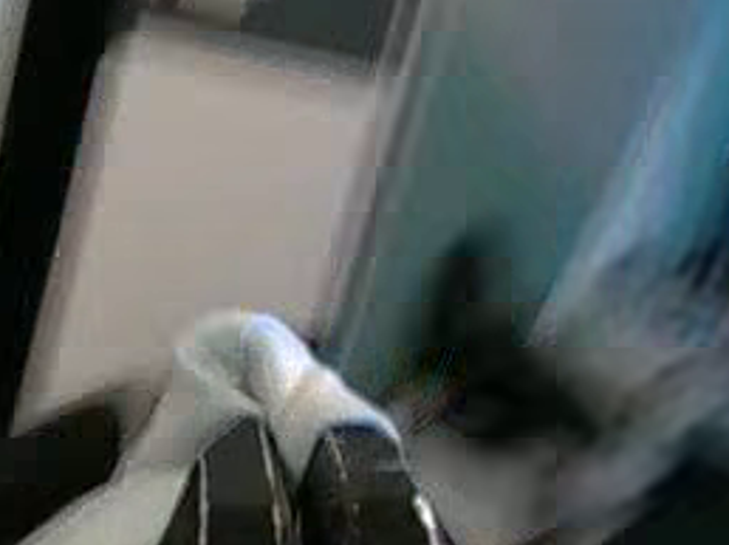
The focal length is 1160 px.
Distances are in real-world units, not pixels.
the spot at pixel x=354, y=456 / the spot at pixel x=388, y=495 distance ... 0.7 cm
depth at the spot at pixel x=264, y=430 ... 9.9 cm
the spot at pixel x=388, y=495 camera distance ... 8.9 cm
